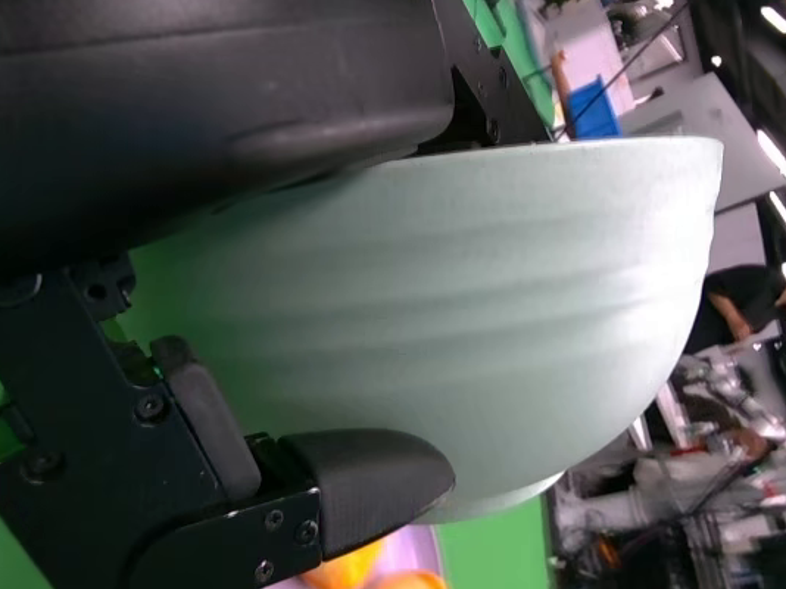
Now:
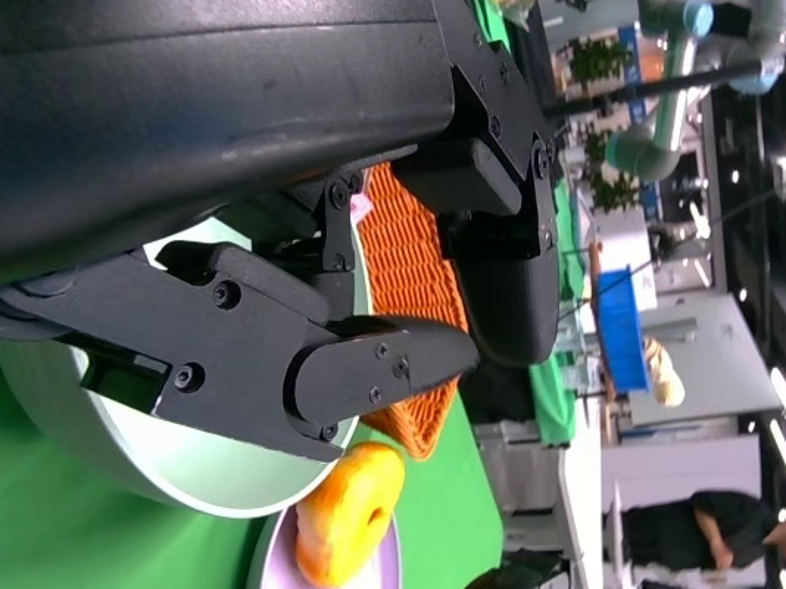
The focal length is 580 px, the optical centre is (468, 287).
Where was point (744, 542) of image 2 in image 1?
[757, 310]
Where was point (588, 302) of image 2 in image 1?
[564, 131]
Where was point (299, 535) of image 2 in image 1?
hidden
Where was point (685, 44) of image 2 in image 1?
out of view
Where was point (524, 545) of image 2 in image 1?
hidden
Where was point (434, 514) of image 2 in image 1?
hidden
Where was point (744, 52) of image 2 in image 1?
out of view
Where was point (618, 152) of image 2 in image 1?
out of view
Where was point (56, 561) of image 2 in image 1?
out of view
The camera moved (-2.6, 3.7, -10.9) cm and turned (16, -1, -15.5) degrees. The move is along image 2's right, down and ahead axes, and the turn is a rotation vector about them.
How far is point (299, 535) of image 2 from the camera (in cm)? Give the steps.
In image 1: hidden, so can't triangulate
Depth ≈ 39.0 cm
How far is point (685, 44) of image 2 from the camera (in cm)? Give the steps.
In image 1: out of view, so can't triangulate
Depth ≈ 137.4 cm
